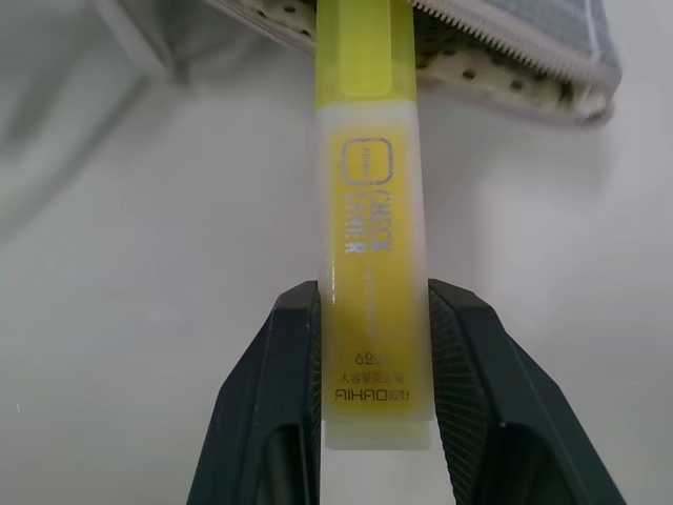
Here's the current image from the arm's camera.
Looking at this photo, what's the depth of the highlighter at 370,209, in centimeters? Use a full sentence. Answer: From the lens, the highlighter at 370,209 is about 8.9 centimeters away.
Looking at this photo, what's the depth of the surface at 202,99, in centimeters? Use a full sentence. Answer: From the lens, the surface at 202,99 is about 16.9 centimeters away.
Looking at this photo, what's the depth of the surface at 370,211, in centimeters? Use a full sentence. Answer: From the lens, the surface at 370,211 is about 8.9 centimeters away.
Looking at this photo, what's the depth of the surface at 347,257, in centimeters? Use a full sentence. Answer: From the lens, the surface at 347,257 is about 8.9 centimeters away.
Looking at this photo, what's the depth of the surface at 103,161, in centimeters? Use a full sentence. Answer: From the lens, the surface at 103,161 is about 16.3 centimeters away.
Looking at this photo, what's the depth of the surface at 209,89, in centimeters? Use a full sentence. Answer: From the lens, the surface at 209,89 is about 16.9 centimeters away.
